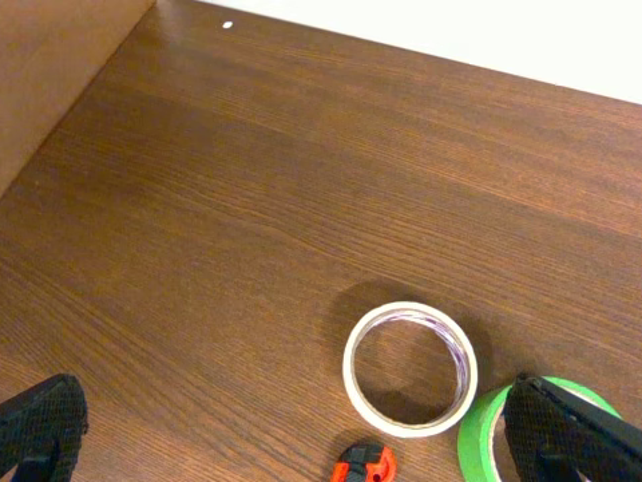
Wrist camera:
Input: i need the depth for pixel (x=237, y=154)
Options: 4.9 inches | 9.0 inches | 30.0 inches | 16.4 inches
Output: 16.4 inches
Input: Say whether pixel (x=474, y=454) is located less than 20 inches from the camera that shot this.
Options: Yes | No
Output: Yes
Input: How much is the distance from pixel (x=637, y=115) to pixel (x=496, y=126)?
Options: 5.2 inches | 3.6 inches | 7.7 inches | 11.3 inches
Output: 5.2 inches
